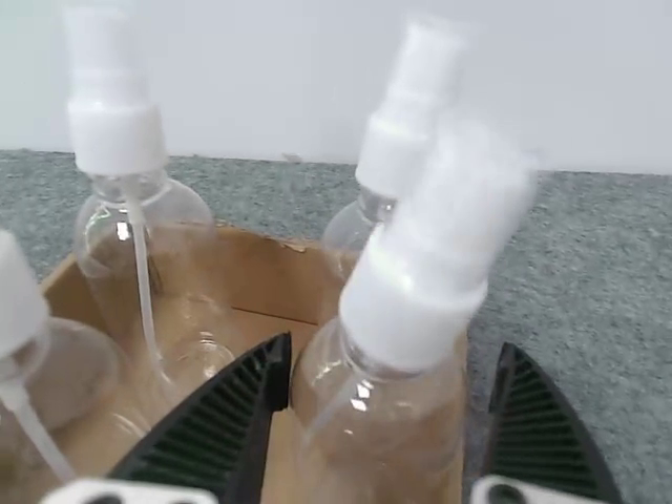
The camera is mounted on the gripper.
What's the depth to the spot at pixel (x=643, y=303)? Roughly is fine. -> 0.26 m.
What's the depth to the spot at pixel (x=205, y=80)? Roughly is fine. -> 0.32 m.
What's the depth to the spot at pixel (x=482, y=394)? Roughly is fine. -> 0.21 m.
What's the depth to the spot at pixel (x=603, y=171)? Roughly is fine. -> 0.36 m.
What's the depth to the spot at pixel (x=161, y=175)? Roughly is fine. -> 0.14 m.
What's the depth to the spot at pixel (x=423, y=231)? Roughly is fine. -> 0.08 m.
